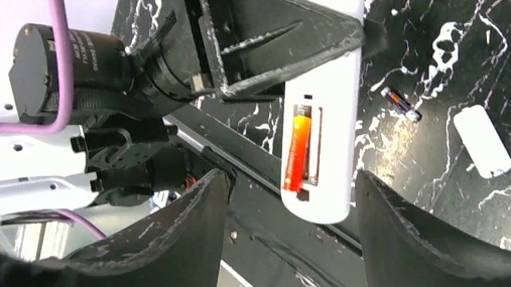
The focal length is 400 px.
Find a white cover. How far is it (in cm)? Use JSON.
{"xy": [483, 140], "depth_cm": 33.9}
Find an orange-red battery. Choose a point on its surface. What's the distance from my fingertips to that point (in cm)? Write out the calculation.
Where the fingertips would meet: at (292, 182), depth ≈ 14.9 cm
Orange-red battery: at (295, 149), depth ≈ 22.2 cm
Ahead = object depth − fingertip depth = 22.2 − 14.9 = 7.3 cm
Right of the fingertips ≈ 0.1 cm
Down from the fingertips ≈ -0.9 cm
Distance = √(ahead² + right² + down²) = √(7.3² + 0.1² + (-0.9)²) = 7.4 cm
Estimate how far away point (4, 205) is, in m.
0.358
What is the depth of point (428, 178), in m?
0.369
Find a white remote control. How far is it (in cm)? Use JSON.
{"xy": [336, 102], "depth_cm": 21.2}
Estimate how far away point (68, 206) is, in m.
0.412
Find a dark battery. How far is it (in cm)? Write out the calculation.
Location: (401, 102)
Edge pixels: (384, 88), (418, 120)
Span in pixels = √((418 − 384)² + (120 − 88)²) = 47 px
Actual span ≈ 4.6 cm
Distance from the camera = focal length × actual span / span in pixels = 400 × 4.6 / 47 = 39.1 cm
